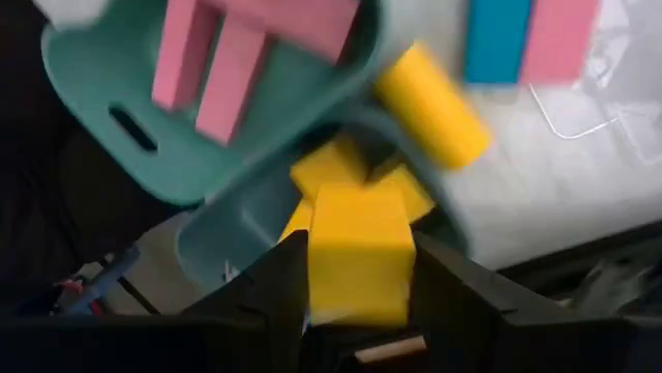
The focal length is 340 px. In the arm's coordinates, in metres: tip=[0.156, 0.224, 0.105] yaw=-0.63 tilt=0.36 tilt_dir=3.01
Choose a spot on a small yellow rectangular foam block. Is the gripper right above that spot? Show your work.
Small yellow rectangular foam block: at (356, 249)
Going straight down, the gripper lands at: (363, 245)
Error right in the picture ≈ 0.001 m
Error up in the picture ≈ 0.013 m
Picture right, in the arm's axes = (cos(yaw), sin(yaw)) = (cos(-0.63), sin(-0.63)) = (0.808, -0.589)
Picture up, in the arm's axes = (-sin(yaw), cos(yaw)) = (0.589, 0.808)
Move = error right × picture right + error up × picture up = 0.001 × (0.808, -0.589) + 0.013 × (0.589, 0.808) = (0.008, 0.010) m
Target = tip + move = (0.156, 0.224) + (0.008, 0.010) = (0.164, 0.234) m
Distance to move = √(0.008² + 0.010²) = 0.013 m
Lined up (within 0.02 m)? 0.013 < 0.02, so yes
